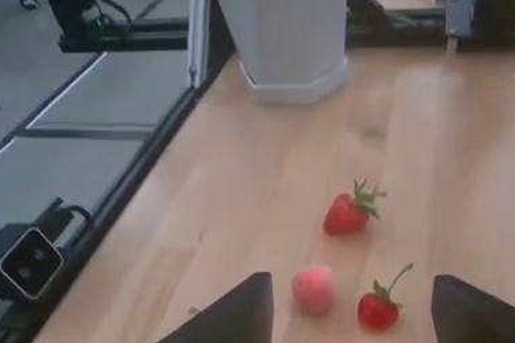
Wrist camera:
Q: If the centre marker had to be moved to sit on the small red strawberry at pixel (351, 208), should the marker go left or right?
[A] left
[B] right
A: B
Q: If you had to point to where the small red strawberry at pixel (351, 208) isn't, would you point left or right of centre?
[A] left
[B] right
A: A
